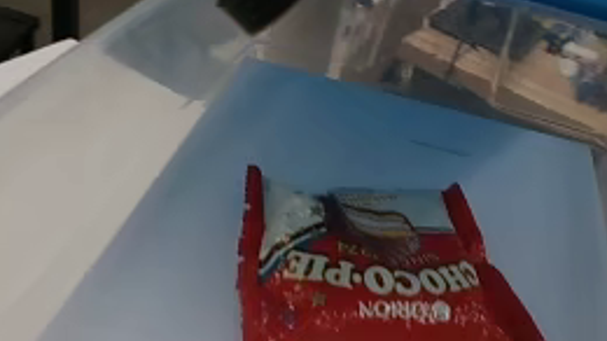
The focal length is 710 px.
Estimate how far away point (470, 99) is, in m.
0.451
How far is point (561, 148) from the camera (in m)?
0.427
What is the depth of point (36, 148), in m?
0.294
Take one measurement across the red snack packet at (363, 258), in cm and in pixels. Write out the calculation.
Actual size ≈ 10.5 cm
Edges: (241, 260), (484, 258)
Size in pixels = sqrt((484 - 241)^2 + (260 - 258)^2) = 243 px
